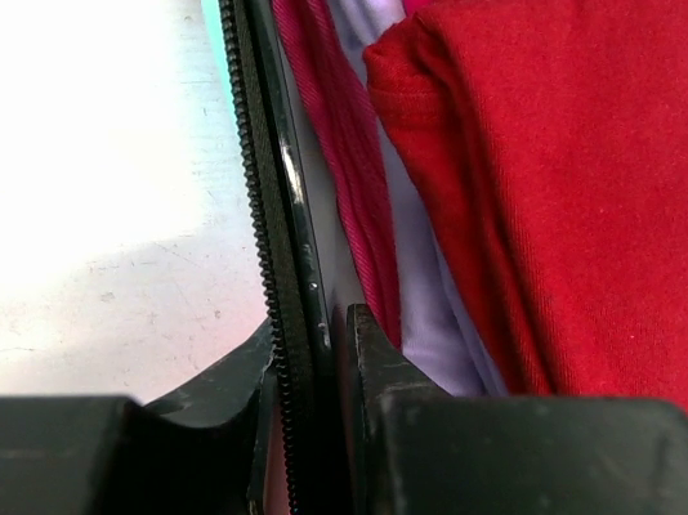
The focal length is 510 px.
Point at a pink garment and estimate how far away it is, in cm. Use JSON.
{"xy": [334, 94], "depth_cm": 15.4}
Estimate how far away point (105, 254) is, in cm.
18.5
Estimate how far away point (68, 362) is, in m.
0.18
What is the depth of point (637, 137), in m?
0.14
